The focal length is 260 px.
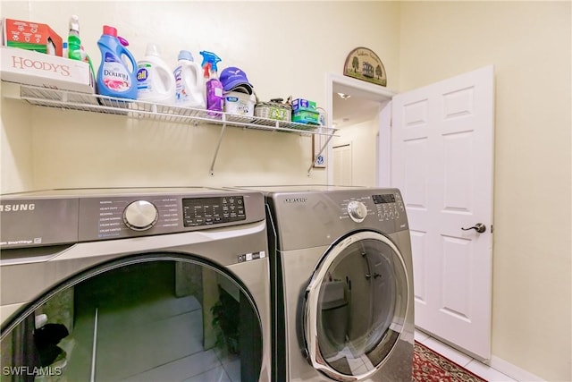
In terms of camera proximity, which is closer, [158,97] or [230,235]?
[230,235]

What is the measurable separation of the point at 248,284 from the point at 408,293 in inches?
30.7

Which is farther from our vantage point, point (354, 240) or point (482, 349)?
point (482, 349)

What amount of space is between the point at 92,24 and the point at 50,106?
1.33ft

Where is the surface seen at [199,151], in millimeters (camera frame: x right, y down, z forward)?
(-457, -208, 1356)

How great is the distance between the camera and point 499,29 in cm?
168

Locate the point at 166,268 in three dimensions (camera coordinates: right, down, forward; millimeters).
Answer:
(-310, 202, 666)

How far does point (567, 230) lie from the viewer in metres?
1.41

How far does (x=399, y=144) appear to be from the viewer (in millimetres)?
2182

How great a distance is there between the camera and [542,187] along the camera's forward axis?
1.50 meters

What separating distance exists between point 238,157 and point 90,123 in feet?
2.25

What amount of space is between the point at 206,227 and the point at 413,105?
2035 millimetres

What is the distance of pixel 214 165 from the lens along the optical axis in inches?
55.2

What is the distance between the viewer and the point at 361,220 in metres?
0.99

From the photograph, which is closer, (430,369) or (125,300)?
(125,300)

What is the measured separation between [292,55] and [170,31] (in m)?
0.73

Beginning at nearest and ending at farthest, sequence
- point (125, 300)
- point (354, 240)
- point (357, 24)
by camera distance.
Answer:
point (125, 300) → point (354, 240) → point (357, 24)

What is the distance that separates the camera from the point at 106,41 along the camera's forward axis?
917mm

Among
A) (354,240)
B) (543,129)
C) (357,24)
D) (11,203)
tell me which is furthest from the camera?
(357,24)

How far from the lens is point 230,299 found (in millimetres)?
754

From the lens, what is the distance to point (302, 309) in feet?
2.73

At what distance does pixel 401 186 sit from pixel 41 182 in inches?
89.5

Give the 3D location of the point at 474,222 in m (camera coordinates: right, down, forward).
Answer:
(1.26, 0.21, 1.72)
